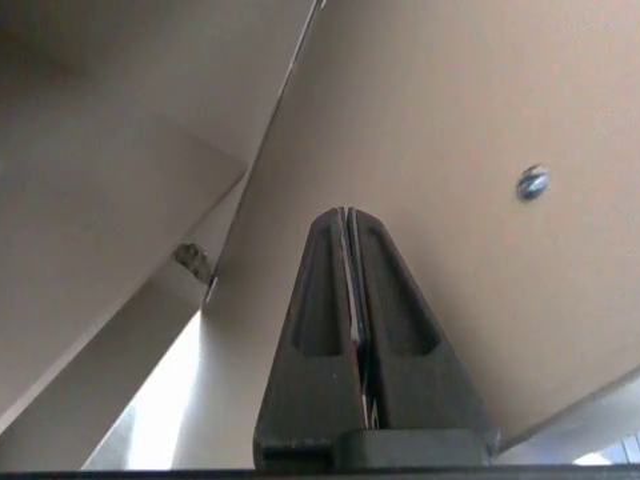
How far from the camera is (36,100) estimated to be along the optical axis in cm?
41.1

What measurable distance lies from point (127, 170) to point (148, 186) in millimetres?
25

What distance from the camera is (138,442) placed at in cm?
60.6

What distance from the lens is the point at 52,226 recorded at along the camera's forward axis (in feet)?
1.088

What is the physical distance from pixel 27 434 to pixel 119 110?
1.171 ft

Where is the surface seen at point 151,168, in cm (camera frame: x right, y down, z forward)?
(-16.3, -6.9, 41.7)

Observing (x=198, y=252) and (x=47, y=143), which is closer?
(x=47, y=143)

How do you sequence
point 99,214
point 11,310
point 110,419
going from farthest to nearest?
1. point 110,419
2. point 99,214
3. point 11,310

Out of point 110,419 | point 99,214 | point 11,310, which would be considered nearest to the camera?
point 11,310

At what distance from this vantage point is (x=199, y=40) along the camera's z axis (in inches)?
16.33

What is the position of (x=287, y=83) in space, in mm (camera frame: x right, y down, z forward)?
(-32, -153, 423)

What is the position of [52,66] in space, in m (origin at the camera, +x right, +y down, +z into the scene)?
(-0.283, -0.184, 0.452)

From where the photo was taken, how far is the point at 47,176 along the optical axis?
0.357 metres

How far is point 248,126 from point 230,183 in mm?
64

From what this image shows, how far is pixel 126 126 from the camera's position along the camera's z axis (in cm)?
44.1

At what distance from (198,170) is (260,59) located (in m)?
0.126

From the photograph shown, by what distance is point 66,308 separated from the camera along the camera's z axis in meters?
0.291

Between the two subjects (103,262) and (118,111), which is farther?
(118,111)

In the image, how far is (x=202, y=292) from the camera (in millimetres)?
612

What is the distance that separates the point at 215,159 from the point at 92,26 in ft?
0.573

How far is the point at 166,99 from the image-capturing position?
18.10 inches

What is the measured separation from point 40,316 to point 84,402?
270mm
